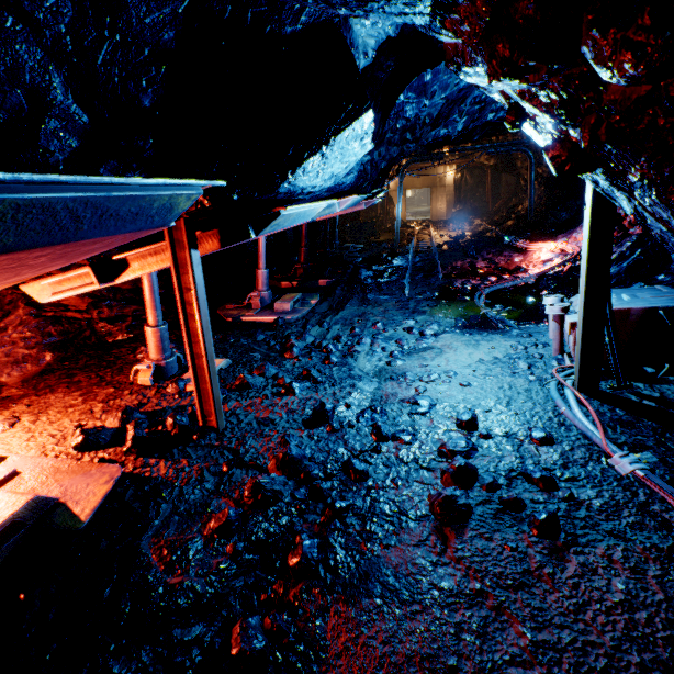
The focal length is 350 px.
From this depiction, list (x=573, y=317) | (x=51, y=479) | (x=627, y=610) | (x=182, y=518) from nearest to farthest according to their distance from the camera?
(x=627, y=610), (x=182, y=518), (x=51, y=479), (x=573, y=317)

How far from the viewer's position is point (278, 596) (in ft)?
7.03

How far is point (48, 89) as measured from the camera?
65.4 inches

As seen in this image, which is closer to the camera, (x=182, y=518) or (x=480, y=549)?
(x=480, y=549)

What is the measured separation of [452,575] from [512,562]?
390 mm

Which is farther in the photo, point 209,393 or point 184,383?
point 184,383

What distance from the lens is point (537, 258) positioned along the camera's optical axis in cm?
896

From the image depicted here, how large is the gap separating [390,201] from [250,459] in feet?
83.5

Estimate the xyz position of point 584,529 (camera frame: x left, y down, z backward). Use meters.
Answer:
(-1.67, 1.30, -2.38)

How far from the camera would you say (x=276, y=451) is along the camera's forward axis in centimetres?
326

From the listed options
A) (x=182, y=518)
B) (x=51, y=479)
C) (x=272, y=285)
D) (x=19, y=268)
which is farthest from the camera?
(x=272, y=285)

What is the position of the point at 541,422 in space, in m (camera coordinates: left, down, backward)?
(-1.98, 0.82, -3.41)

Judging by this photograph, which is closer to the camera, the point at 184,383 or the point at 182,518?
the point at 182,518

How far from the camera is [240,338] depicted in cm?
587

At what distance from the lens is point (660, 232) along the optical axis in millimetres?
1715

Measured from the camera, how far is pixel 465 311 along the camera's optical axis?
279 inches

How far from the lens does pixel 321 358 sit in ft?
17.1

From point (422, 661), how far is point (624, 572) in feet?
4.40

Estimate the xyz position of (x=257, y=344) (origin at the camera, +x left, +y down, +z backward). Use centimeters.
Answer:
(134, 12, -589)

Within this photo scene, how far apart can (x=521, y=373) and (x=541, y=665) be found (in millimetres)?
3102

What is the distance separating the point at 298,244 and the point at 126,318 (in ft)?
30.5

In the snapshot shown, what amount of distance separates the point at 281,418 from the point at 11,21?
3.22 meters

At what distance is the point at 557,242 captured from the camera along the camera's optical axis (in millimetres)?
9896
